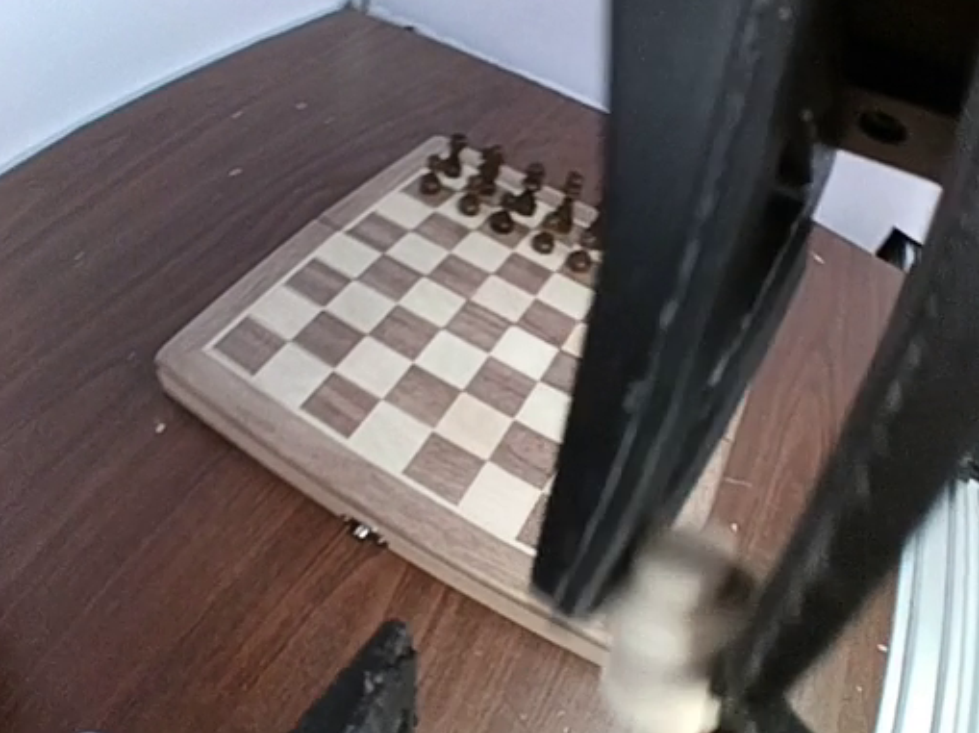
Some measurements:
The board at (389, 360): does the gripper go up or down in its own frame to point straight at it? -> Down
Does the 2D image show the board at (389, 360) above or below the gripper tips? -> Above
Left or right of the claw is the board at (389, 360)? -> Left
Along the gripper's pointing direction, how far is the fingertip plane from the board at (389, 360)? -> 23.1 cm
